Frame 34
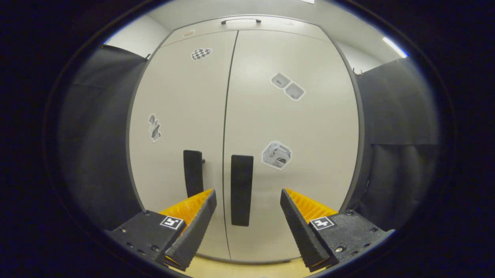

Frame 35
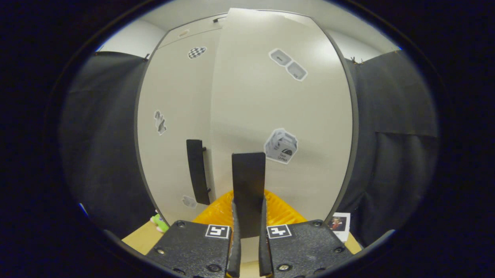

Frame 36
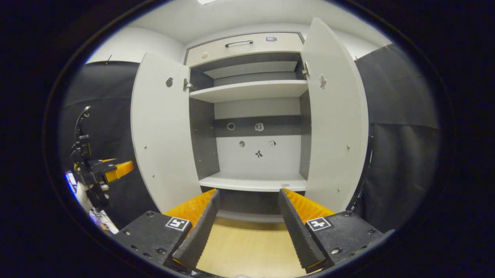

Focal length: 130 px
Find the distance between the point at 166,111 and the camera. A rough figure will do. Somewhere near 0.23 m.
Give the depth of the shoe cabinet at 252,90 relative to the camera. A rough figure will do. Approximately 0.30 m.
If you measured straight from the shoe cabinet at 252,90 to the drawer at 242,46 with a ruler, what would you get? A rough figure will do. Best guess: 0.13 m.
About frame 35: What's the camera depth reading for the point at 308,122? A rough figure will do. The depth is 0.14 m.
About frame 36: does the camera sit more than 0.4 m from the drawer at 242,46 No.
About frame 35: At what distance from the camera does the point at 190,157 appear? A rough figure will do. Estimated at 0.16 m.
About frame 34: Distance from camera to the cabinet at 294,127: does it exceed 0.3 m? No.
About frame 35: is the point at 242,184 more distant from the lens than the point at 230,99 No.
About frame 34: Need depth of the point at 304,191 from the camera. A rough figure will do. I'd estimate 0.20 m.
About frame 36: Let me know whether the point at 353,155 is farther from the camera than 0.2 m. No.
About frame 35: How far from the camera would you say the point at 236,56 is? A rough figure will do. Somewhere near 0.14 m.
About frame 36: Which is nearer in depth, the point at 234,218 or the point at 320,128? Going with the point at 320,128.
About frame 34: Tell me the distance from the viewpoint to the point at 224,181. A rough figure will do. Its depth is about 0.21 m.
